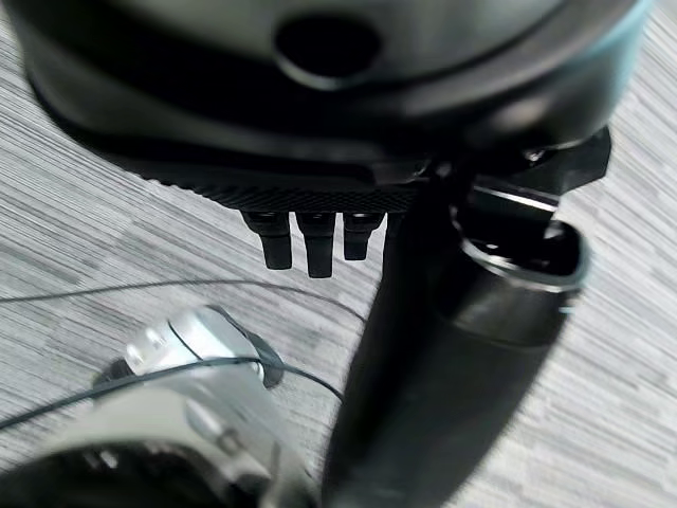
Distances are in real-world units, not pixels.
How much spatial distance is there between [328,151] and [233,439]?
175 mm

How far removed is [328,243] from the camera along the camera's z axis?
15.0cm

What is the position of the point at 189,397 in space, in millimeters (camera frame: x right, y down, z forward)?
(-109, 87, 214)

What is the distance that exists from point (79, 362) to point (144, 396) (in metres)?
0.38

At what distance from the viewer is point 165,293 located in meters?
0.51

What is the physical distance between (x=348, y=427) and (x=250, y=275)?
49.4 centimetres

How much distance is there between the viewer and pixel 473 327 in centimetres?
6.0

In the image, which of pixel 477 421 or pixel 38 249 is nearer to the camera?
pixel 477 421

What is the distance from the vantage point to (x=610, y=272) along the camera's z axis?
81.7 centimetres

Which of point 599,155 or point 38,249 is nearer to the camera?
point 599,155

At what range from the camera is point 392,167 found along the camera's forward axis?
0.07m

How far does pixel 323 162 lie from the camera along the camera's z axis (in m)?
0.06

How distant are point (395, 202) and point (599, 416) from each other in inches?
38.00

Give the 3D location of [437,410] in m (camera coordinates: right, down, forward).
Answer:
(0.019, 0.033, 0.073)

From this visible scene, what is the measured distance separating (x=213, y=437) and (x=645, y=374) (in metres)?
1.06

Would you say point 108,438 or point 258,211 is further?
point 108,438

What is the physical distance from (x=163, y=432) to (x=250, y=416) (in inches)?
3.69

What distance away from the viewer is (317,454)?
57.2 centimetres

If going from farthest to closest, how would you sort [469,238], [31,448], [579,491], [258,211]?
[579,491], [31,448], [258,211], [469,238]

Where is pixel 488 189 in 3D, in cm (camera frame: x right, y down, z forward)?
(2.5, -1.4, 6.0)

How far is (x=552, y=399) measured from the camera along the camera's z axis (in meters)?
0.73

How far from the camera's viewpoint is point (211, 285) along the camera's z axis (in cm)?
53.4

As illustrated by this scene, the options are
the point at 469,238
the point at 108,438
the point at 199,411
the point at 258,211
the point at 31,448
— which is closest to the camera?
the point at 469,238
